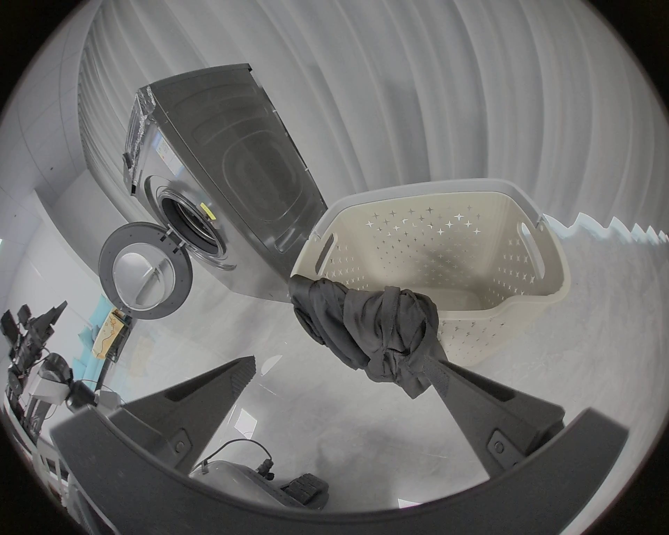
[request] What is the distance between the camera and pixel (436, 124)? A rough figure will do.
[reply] From where the picture was taken, pixel (436, 124) is about 15 inches away.
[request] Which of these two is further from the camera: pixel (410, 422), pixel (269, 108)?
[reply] Of pixel (410, 422) and pixel (269, 108), the more distant from the viewpoint is pixel (269, 108).
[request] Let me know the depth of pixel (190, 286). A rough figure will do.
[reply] Pixel (190, 286) sits 29 inches from the camera.
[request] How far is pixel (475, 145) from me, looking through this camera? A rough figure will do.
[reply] Pixel (475, 145) sits 15 inches from the camera.
